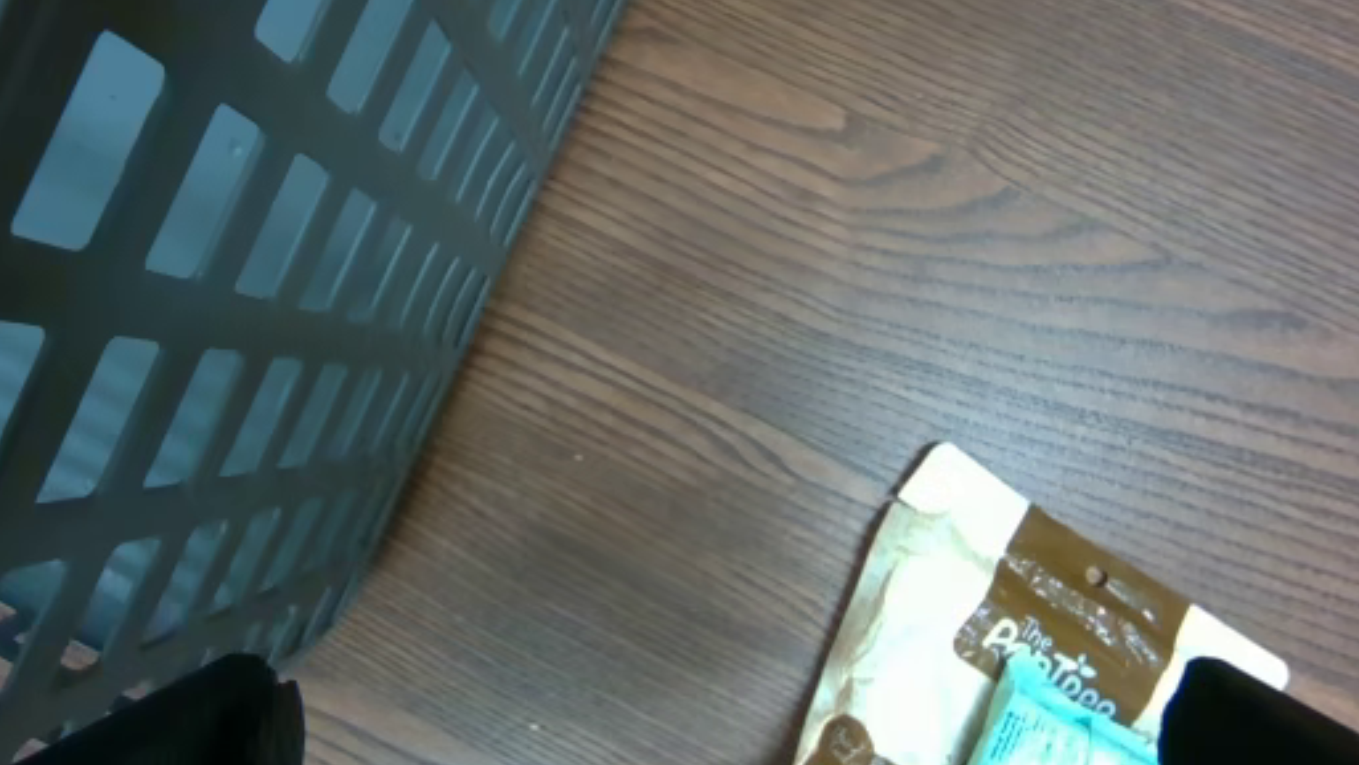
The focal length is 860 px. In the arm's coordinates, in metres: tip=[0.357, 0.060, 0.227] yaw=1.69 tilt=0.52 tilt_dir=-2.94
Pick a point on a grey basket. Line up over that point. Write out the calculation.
Grey basket: pixel (239, 186)
Going straight down, the gripper lands at: (726, 529)
Gap right in the image: about -0.079 m
Gap up in the image: about 0.072 m
Image right, in the arm's axes = (cos(yaw), sin(yaw)) = (cos(1.69), sin(1.69)) = (-0.119, 0.993)
Image up, in the arm's axes = (-sin(yaw), cos(yaw)) = (-0.993, -0.119)
Move = gap right * image right + gap up * image up = -0.079 * (-0.119, 0.993) + 0.072 * (-0.993, -0.119) = (-0.062, -0.087) m
Goal = tip + move = (0.357, 0.060) + (-0.062, -0.087) = (0.295, -0.027) m
Length of the move = sqrt((-0.062)^2 + (-0.087)^2) = 0.107 m
Already lined up (within 0.02 m)? 0.107 >= 0.02, so no
